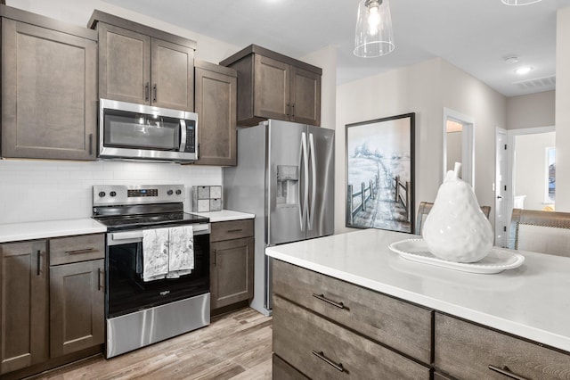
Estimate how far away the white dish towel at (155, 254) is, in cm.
234.0
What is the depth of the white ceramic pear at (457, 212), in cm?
108.0
